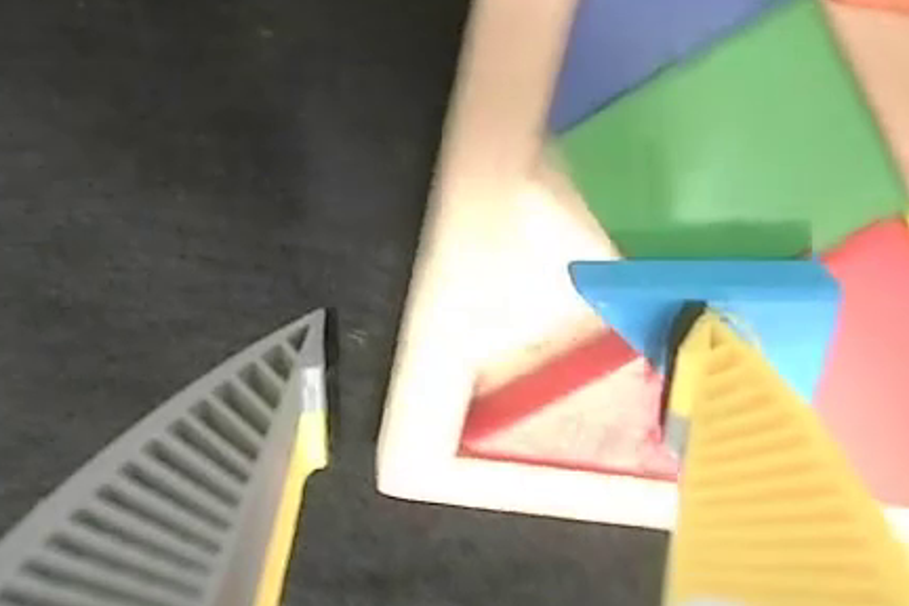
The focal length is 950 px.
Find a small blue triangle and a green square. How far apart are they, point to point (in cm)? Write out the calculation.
Small blue triangle: at (779, 301), depth ≈ 12.8 cm
Green square: at (748, 152), depth ≈ 12.5 cm
Offset across the image ≈ 2.0 cm
Depth offset = 12.8 - 12.5 = 0.3 cm
Straight-line distance = √(offset across the image² + depth offset²) = √(2.0² + 0.3²) = 2.0 cm
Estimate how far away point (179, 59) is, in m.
0.121
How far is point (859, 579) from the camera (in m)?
0.082
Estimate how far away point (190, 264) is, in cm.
13.5
